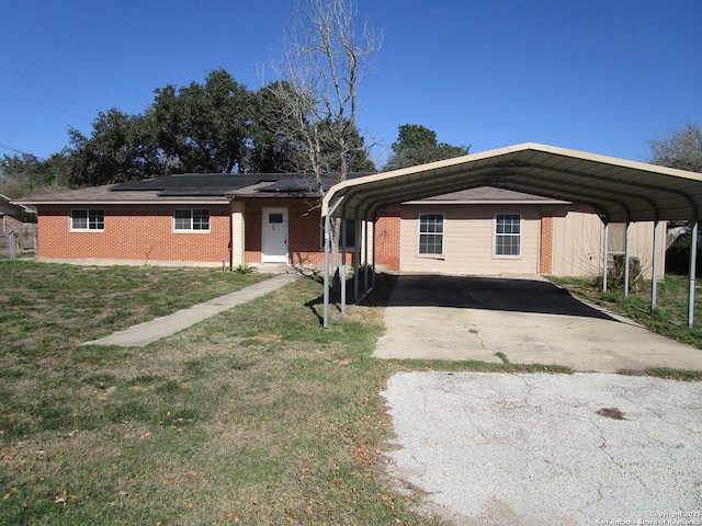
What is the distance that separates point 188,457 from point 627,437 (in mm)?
3760

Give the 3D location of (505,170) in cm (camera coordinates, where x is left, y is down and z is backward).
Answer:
(-320, -193, -1056)

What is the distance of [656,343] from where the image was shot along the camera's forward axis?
8281 mm

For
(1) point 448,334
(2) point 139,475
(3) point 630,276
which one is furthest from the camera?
(3) point 630,276

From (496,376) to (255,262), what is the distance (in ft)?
45.2

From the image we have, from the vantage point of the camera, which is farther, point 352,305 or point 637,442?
point 352,305

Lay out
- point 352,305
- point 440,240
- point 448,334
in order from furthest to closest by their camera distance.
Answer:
point 440,240 → point 352,305 → point 448,334

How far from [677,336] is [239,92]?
33548mm

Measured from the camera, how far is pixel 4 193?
1816 inches

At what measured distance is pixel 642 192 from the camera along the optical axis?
1041 centimetres

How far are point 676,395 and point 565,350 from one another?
2124mm

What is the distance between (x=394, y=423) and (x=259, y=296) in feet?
26.6

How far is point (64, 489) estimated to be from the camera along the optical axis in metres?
3.42

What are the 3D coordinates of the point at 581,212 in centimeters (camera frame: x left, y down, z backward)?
(-821, -181, -1808)

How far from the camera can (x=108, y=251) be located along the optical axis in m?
19.6

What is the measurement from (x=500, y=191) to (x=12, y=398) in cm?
1715

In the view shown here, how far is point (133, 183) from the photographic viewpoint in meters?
22.7

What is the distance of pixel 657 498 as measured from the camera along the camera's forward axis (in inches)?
137

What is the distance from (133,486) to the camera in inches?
138

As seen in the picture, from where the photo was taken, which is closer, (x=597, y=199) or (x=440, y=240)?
(x=597, y=199)

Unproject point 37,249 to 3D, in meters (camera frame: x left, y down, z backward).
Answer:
(12.50, -0.55, -20.30)

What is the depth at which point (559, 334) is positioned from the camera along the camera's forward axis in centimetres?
896

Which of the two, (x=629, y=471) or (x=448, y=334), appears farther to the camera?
(x=448, y=334)
